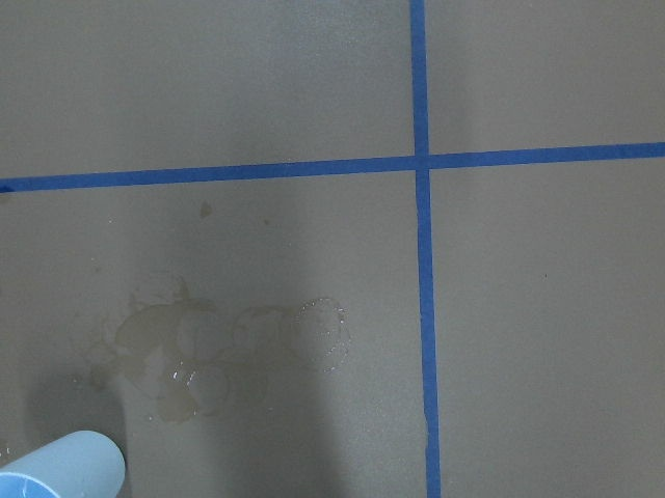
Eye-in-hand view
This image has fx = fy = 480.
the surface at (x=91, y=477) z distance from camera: 30.6 cm
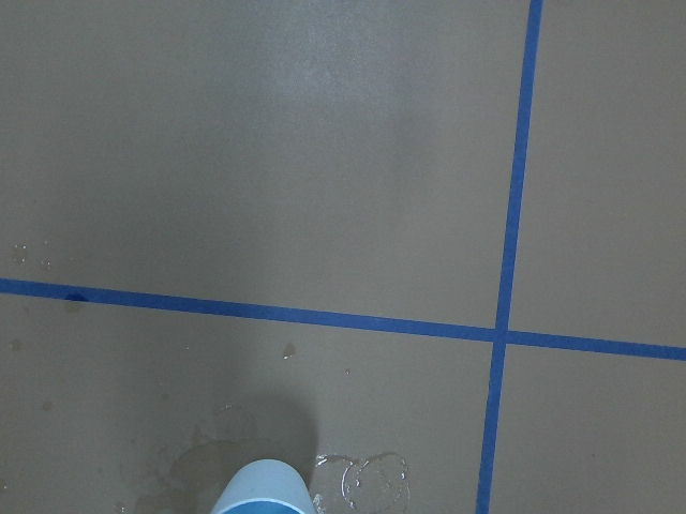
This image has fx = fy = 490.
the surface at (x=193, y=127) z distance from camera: 34.8 cm
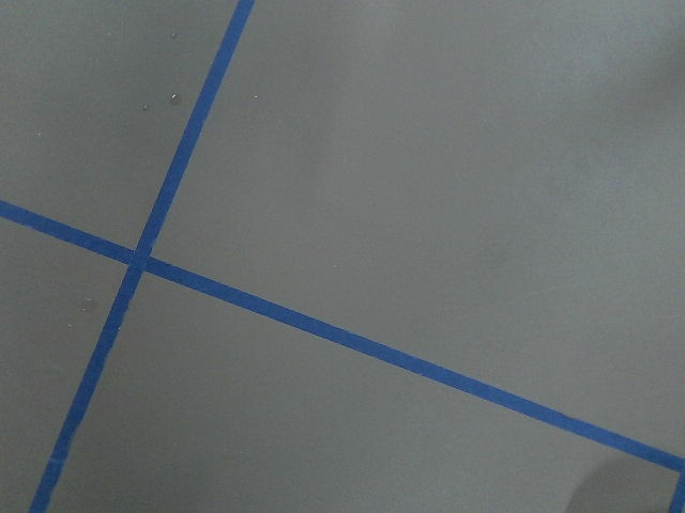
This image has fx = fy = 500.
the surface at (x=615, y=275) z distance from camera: 34.4 cm
